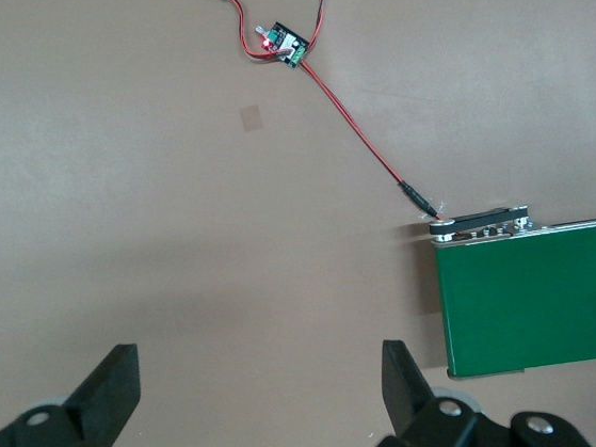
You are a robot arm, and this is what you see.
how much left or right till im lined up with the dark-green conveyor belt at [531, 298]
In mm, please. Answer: right: 276
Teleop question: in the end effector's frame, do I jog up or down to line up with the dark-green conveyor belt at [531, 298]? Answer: down
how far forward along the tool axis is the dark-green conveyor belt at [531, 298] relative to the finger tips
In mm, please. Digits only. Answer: 281
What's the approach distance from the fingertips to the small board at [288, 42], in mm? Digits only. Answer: 349
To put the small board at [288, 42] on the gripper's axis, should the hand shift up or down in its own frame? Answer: up
